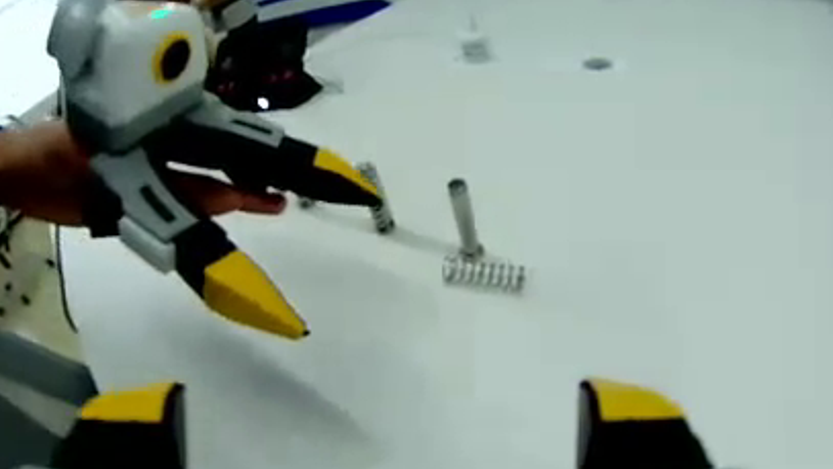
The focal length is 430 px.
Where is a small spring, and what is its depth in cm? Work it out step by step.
Pixel: (488, 273)
Edge pixels: (442, 268), (525, 279)
Span in pixels = sqrt((525 - 442)^2 + (279 - 268)^2) = 84 px
Actual span: about 5.3 cm
Depth = focal length * actual span / span in pixels = 430 * 5.3 / 84 = 27.1 cm
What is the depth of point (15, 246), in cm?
271.2
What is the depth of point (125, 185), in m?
0.18
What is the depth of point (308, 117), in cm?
58.3
